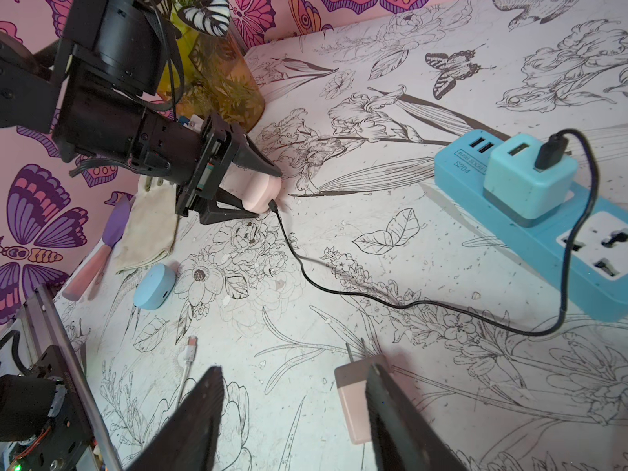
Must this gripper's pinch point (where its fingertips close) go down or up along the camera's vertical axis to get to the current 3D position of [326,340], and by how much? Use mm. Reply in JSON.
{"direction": "down", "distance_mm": 40}

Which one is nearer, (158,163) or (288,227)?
(158,163)

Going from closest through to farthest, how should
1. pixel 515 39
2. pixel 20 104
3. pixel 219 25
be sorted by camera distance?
1. pixel 20 104
2. pixel 219 25
3. pixel 515 39

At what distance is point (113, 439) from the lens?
276 millimetres

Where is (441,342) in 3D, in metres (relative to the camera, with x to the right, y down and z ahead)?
(0.096, 0.075, 0.210)

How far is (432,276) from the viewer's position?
0.772ft

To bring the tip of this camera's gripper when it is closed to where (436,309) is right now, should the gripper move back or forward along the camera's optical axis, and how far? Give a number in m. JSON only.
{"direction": "forward", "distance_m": 0.126}

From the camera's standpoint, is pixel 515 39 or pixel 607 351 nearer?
pixel 607 351

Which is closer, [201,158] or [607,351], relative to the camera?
[607,351]

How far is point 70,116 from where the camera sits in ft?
0.63

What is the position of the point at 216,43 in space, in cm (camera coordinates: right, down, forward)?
(-14.9, -27.3, 38.9)

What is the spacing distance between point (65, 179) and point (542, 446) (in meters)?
0.76

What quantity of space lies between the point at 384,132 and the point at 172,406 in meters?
0.38

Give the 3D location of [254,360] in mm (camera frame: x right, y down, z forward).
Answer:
(-60, 115, 260)

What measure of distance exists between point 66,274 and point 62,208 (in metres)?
0.14

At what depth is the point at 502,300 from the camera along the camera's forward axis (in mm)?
209

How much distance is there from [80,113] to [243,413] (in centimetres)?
27.4

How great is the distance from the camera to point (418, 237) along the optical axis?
256mm

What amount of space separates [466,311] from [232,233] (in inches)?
10.97

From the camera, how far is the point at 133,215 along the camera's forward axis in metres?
0.47

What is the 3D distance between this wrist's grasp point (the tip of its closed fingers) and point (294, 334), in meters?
0.17

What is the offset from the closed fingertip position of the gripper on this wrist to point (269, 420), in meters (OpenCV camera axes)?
(-0.032, 0.100, 0.132)

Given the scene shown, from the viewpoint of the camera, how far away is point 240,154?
0.26 m

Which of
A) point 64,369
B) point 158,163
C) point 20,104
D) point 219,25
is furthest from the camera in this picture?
point 64,369

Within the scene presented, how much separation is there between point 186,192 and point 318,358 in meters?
0.20

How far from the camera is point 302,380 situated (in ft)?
0.77

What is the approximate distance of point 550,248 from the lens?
186mm
